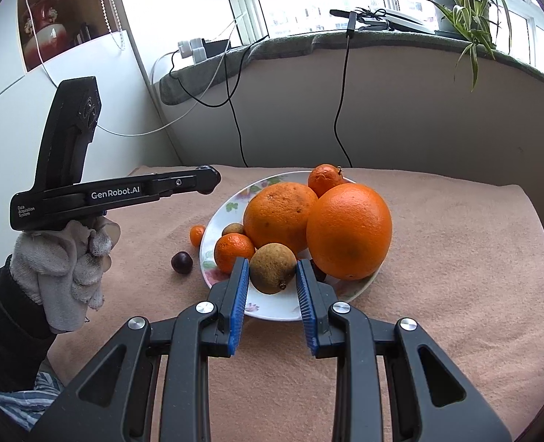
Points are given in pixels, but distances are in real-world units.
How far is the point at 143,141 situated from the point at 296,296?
58.0cm

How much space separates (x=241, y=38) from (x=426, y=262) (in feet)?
4.040

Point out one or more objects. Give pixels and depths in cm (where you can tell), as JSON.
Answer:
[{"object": "flowered plate", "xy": [228, 211], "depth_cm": 25.4}, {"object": "small mandarin", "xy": [325, 178], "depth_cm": 20.8}, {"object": "dark plum", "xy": [181, 262], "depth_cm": 23.1}, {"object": "tiny orange fruit", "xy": [197, 235]}, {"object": "brown longan", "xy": [272, 273], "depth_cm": 11.6}]

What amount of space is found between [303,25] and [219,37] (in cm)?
43.6

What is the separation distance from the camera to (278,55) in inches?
12.99

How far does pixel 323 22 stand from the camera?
0.772 metres

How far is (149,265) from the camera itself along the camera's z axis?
26.0cm

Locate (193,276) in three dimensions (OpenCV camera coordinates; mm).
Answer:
(-87, 62, 234)

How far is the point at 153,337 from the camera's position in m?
0.065

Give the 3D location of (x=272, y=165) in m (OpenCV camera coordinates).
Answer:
(0.002, -0.130, 0.516)

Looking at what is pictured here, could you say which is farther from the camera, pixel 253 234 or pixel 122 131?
pixel 122 131

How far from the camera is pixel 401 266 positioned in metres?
0.182

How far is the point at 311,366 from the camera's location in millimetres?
142

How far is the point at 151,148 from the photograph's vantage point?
550 mm

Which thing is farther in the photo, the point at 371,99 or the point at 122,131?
the point at 122,131

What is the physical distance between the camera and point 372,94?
0.321m

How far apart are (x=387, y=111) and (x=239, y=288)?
39.5cm

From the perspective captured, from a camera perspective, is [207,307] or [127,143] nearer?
[207,307]
